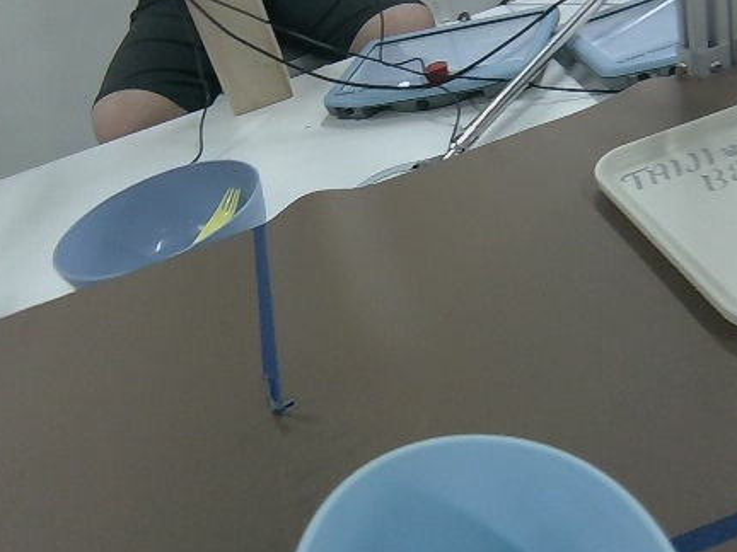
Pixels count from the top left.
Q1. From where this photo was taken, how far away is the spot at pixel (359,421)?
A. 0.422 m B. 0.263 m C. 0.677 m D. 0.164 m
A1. A. 0.422 m

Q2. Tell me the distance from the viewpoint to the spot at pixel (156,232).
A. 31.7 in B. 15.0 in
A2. A. 31.7 in

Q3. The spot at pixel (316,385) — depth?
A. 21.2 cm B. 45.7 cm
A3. B. 45.7 cm

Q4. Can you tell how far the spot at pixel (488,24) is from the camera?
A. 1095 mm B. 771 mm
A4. A. 1095 mm

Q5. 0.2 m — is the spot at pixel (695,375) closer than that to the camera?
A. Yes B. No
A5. B. No

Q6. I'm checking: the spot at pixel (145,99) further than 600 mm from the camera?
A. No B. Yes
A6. B. Yes

